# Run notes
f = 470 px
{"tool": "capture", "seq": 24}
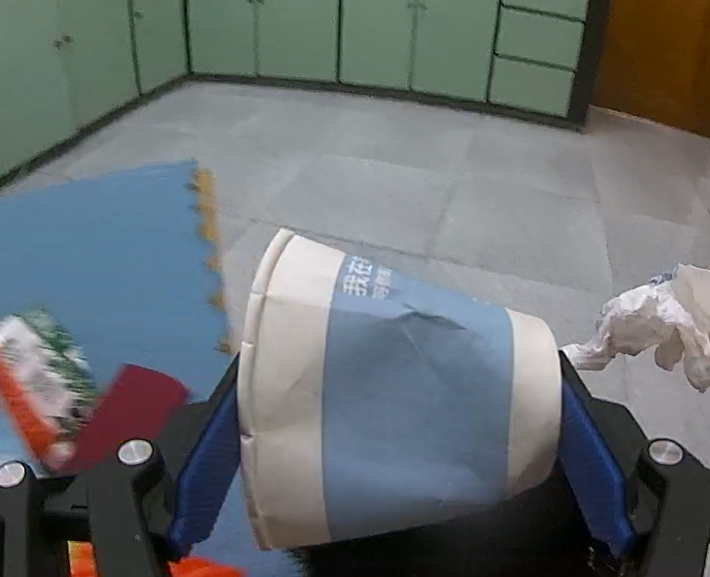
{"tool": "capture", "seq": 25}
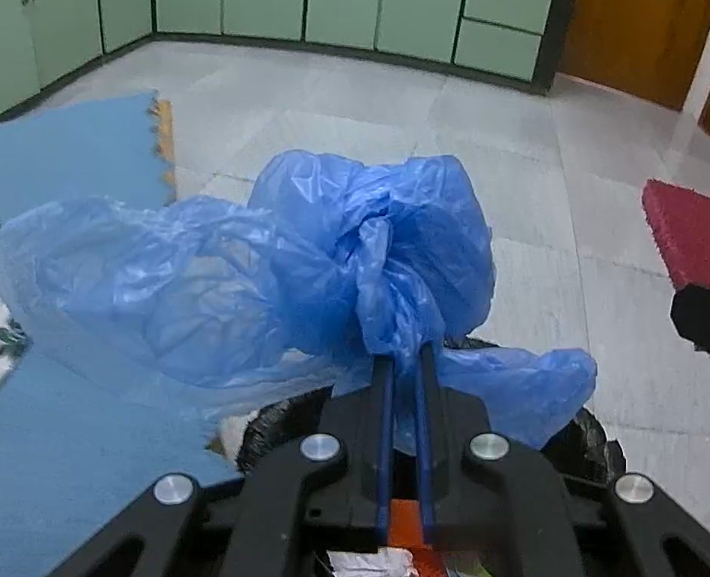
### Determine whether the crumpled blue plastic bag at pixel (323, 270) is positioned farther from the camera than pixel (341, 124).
No.

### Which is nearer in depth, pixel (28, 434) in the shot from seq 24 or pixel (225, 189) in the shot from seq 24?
Pixel (28, 434) in the shot from seq 24.

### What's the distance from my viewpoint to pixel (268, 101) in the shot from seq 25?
159.1 centimeters.

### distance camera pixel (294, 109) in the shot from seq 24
197.5 centimeters.

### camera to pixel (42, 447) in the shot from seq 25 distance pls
14.8 centimeters.

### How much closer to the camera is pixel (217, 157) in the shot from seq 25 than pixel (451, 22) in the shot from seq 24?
46.7 centimeters.

